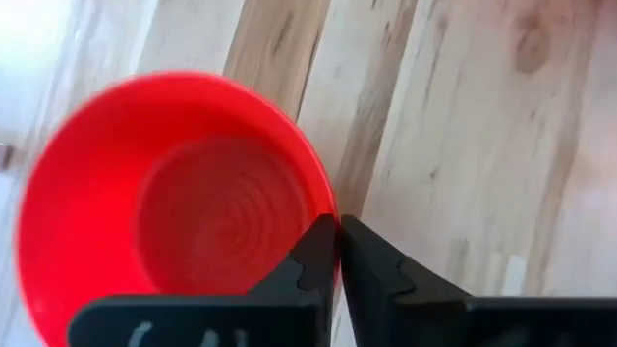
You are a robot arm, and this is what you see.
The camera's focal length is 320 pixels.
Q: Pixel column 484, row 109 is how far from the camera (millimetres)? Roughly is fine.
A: 167mm
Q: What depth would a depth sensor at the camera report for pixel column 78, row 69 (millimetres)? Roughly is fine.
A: 168mm
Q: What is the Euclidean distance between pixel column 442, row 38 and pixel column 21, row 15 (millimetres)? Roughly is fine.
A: 224mm
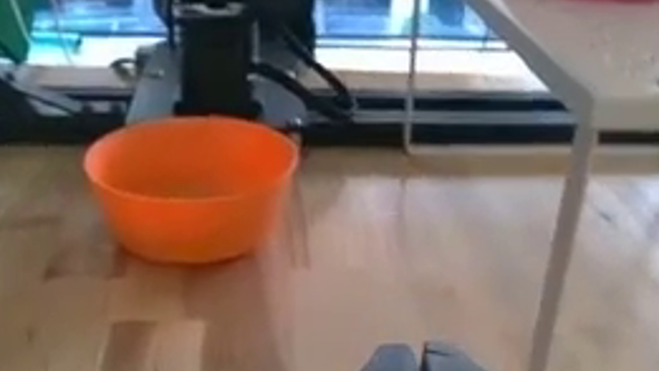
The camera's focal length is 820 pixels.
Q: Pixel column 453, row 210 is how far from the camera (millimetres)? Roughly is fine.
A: 520mm
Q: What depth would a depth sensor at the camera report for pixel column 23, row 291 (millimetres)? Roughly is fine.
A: 423mm
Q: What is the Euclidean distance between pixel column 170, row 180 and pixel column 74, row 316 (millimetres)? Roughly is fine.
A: 129mm
